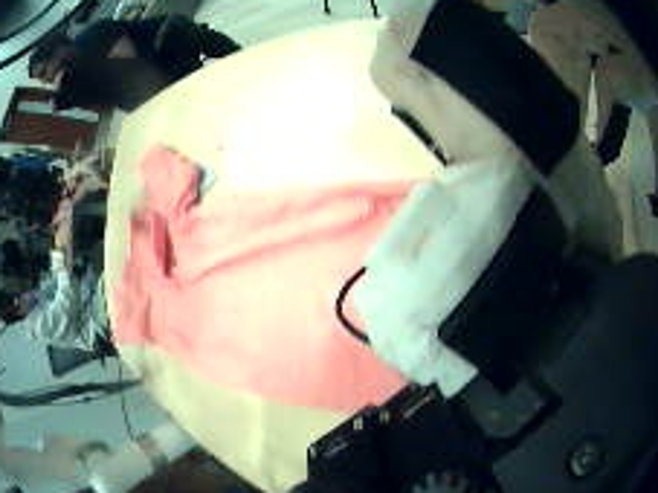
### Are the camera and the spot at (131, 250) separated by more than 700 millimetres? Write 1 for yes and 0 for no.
0

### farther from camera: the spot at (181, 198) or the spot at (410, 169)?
Looks like the spot at (181, 198).

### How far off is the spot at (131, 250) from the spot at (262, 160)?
The distance is about 338 millimetres.

